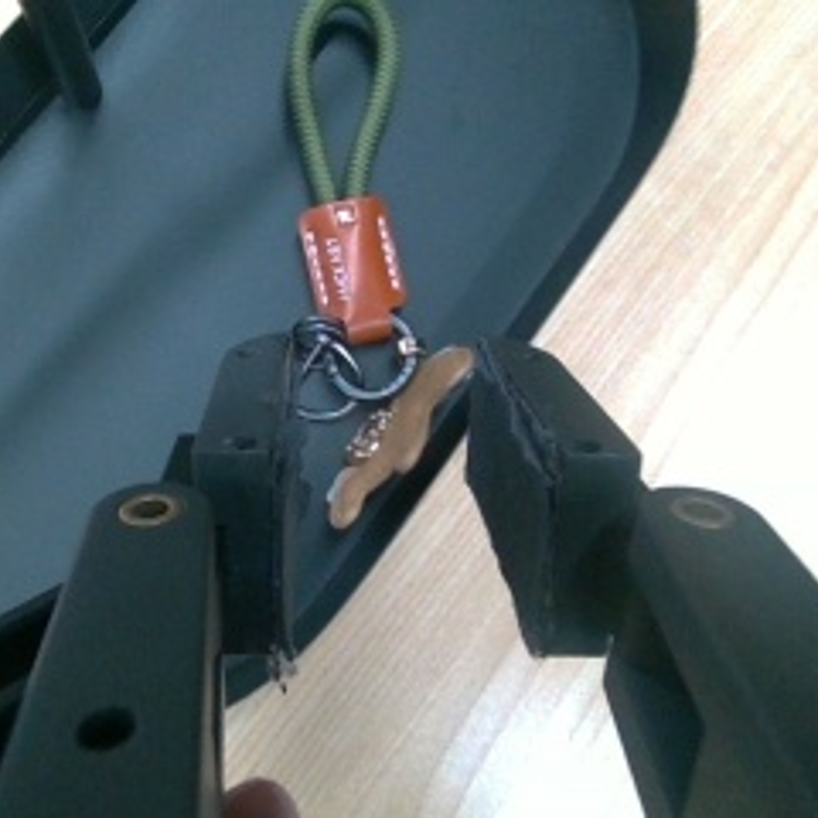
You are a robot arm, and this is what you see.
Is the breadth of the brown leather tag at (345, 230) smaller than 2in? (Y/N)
Y
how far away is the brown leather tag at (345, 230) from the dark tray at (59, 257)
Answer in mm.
approx. 81mm
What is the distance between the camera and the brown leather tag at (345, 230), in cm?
approx. 20.8cm
